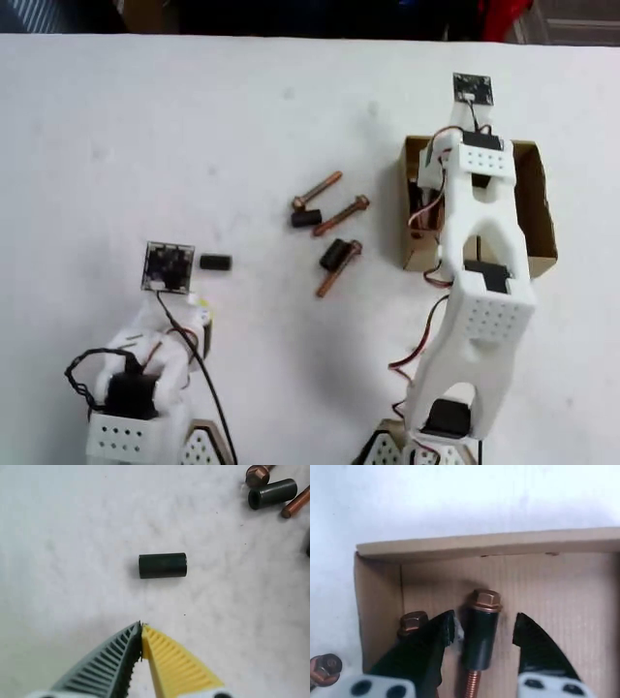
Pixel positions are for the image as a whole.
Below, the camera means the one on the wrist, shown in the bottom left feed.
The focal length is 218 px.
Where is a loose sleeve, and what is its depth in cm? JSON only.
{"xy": [163, 565], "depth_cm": 15.2}
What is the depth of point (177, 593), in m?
0.160
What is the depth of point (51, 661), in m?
0.145
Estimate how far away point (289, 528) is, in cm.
17.7
